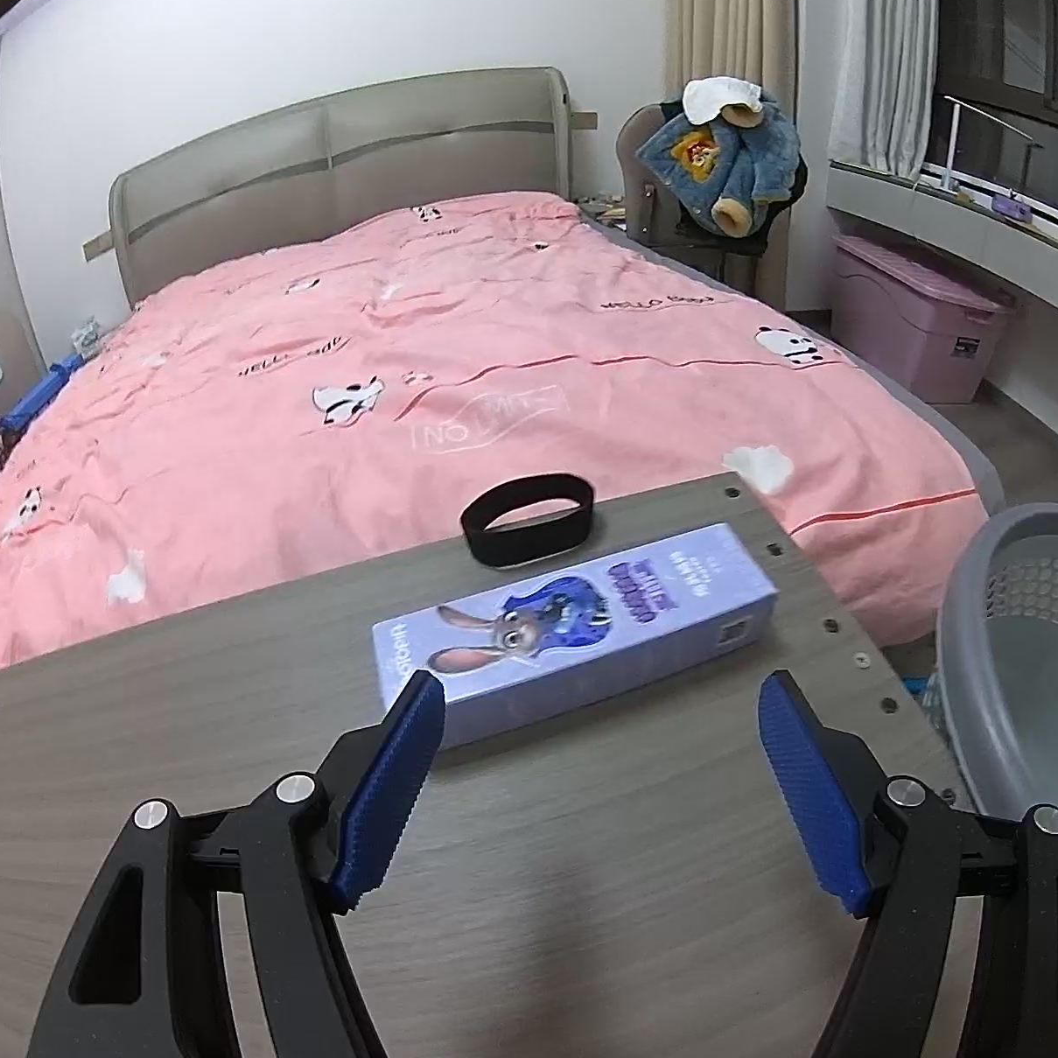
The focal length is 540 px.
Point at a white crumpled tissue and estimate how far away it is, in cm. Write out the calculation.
Location: (761, 465)
Endpoints: (738, 447), (786, 484)
Size in pixels = √((786 − 738)² + (484 − 447)²) = 61 px
Physical size ≈ 5.3 cm
Depth = focal length × physical size ÷ size in pixels = 540 × 5.3 ÷ 61 = 46.9 cm
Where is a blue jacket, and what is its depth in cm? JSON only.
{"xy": [721, 168], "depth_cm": 112.4}
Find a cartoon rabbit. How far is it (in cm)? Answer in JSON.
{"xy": [577, 623], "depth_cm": 19.1}
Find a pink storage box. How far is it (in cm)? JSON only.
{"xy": [914, 327], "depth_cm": 147.7}
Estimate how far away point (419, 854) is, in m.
0.16
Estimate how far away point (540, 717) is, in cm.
19.4
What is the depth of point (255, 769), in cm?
17.4
